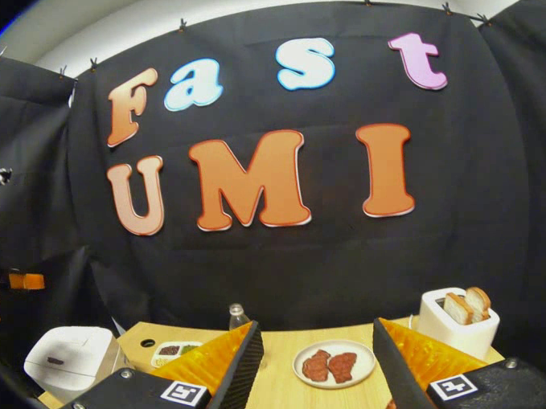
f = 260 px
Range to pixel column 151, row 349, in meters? It's 0.666 meters away.
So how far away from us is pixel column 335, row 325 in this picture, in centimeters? Pixel column 335, row 325 sits about 77.5 centimeters away.
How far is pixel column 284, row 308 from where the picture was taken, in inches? Its depth is about 31.7 inches.
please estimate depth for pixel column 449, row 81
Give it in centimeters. 64.7 centimeters, roughly.
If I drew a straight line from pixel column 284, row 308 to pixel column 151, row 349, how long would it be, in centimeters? My estimate is 50.0 centimeters.
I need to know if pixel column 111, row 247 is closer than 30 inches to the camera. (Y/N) N
